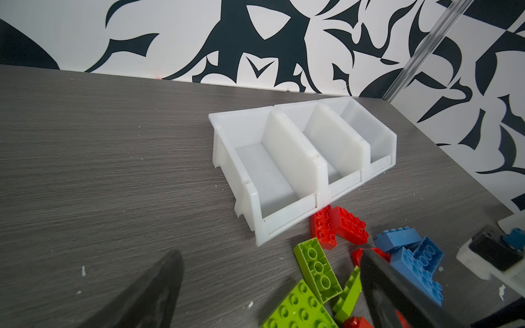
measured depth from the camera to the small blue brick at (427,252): 28 cm
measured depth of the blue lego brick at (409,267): 26 cm
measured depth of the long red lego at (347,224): 28 cm
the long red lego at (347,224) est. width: 4 cm
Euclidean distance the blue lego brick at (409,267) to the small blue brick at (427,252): 6 cm
